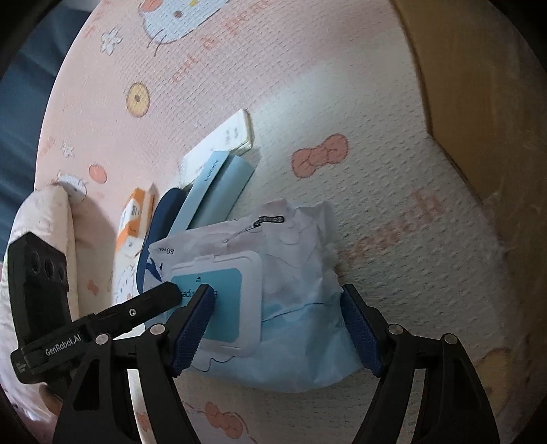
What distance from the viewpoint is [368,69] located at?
171 millimetres

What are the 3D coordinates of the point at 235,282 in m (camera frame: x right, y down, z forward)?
(-0.021, 0.030, 0.115)

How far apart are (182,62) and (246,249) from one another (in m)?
0.297

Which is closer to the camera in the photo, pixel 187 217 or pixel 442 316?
pixel 442 316

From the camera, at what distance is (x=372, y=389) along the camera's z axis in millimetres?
91

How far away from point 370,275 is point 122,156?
0.456 meters

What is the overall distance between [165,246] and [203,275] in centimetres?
5.1

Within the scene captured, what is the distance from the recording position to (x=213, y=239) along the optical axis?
133 mm

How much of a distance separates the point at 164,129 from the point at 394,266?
36.3cm

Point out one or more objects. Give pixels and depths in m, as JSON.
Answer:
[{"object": "wet wipes pack", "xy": [273, 307], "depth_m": 0.101}]

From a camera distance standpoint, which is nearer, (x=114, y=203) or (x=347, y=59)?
(x=347, y=59)

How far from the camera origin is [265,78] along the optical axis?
23.2 cm

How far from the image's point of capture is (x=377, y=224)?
128mm

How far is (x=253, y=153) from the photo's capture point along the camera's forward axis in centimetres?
23.0

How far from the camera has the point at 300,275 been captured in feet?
0.337

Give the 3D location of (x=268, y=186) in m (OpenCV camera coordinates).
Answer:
(-0.005, -0.042, 0.202)

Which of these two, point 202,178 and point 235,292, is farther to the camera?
point 202,178

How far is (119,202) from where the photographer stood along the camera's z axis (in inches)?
16.46
